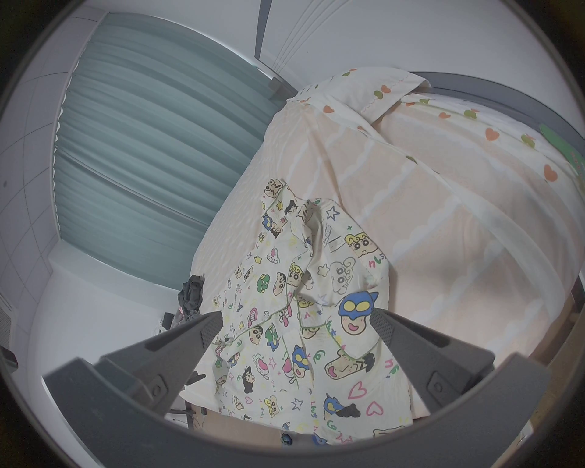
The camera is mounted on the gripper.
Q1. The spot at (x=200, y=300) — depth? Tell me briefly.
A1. 0.771 metres, roughly.

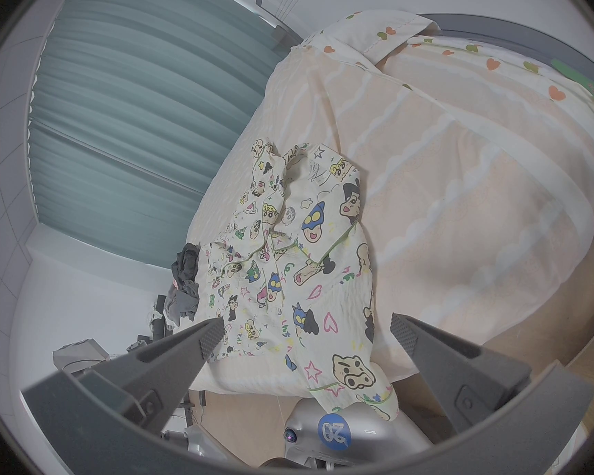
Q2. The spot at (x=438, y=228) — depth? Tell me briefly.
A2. 0.139 metres, roughly.

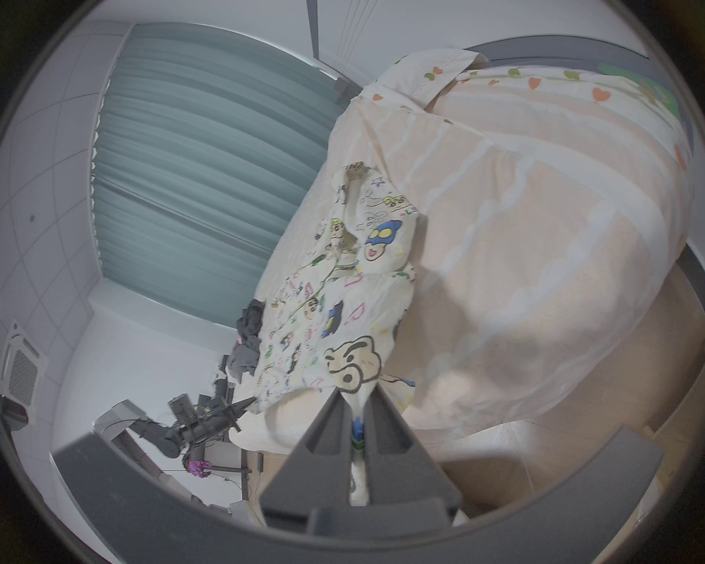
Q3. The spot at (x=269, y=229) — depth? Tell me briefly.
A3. 1.787 metres, roughly.

